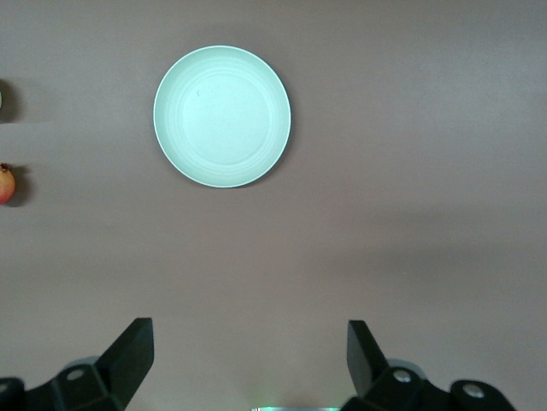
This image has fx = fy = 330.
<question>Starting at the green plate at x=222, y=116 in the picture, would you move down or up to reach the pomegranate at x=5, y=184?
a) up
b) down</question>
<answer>b) down</answer>
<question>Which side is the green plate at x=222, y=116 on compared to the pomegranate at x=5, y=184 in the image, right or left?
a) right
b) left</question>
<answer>a) right</answer>
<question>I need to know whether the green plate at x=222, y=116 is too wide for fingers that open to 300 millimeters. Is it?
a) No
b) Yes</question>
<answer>a) No</answer>
